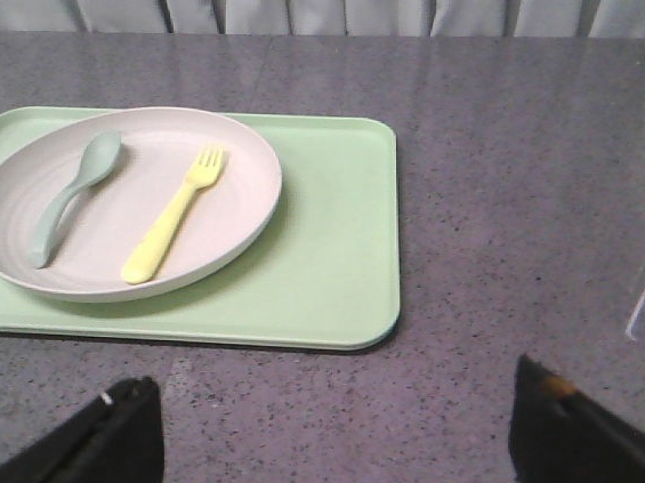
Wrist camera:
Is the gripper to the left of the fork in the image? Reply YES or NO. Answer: NO
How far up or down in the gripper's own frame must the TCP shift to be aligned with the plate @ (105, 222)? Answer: It's 0.053 metres down in the gripper's frame.
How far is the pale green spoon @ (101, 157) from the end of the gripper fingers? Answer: Estimated at 0.424 metres.
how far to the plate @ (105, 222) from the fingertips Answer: That's about 0.364 metres.
